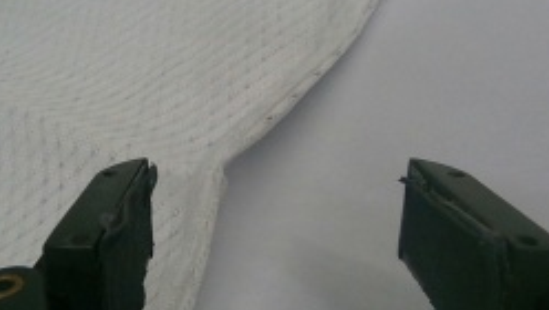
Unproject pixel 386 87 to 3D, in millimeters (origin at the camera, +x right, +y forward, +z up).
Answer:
(38, 171, 23)

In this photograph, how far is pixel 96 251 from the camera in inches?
2.64

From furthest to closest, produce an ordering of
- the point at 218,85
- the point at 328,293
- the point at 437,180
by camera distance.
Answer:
1. the point at 218,85
2. the point at 328,293
3. the point at 437,180

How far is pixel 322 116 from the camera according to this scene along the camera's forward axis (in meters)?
0.167

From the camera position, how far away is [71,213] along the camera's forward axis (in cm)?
7.5

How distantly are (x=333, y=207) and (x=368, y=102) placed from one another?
1.63 inches

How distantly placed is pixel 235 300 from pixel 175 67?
92 mm

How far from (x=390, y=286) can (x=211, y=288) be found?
0.167 feet

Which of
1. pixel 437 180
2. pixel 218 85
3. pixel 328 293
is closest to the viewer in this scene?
pixel 437 180

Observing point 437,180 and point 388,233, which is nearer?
point 437,180

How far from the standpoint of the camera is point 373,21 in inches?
7.34

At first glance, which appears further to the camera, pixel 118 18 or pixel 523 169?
pixel 118 18

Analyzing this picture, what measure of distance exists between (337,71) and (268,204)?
0.057m

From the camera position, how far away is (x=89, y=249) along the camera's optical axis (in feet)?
0.217

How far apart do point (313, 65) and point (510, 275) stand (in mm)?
118

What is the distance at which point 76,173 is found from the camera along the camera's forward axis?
16.0 cm

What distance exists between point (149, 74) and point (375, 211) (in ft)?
0.324

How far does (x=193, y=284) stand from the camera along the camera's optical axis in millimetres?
137

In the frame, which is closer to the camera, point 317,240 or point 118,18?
point 317,240

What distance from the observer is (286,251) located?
0.142 meters

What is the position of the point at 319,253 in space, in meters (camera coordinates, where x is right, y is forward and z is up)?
(0.013, 0.142, -0.029)

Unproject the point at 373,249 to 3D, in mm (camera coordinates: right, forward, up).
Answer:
(28, 142, -27)

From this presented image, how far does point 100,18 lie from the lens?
0.201m
